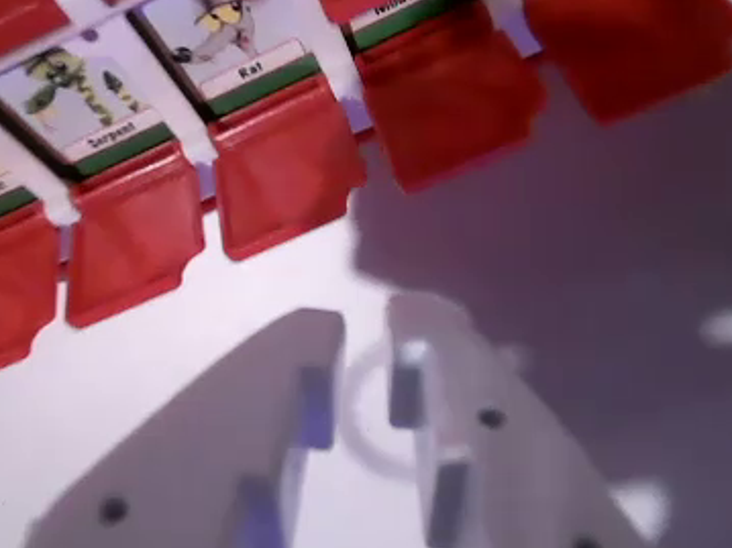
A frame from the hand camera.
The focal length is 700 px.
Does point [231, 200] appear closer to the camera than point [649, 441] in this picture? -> yes
